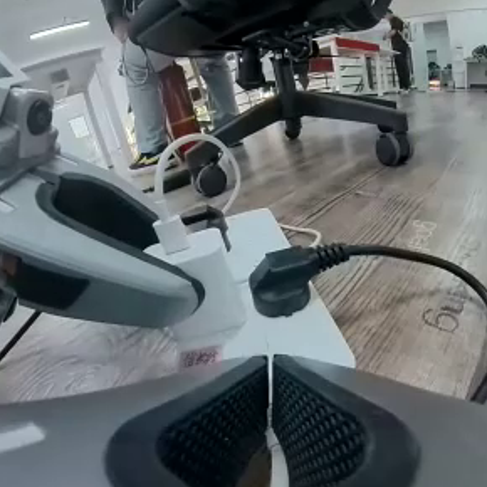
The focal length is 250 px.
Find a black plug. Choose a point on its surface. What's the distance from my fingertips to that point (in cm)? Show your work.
Where the fingertips would meet: at (259, 351), depth ≈ 10.7 cm
Black plug: at (281, 279), depth ≈ 13.4 cm
Ahead = object depth − fingertip depth = 13.4 − 10.7 = 2.7 cm
Right of the fingertips ≈ 1.1 cm
Down from the fingertips ≈ -2.8 cm
Total distance = √(ahead² + right² + down²) = √(2.7² + 1.1² + (-2.8)²) = 4.0 cm
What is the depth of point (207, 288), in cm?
12.7
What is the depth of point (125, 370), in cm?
15.5
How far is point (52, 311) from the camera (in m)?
0.076
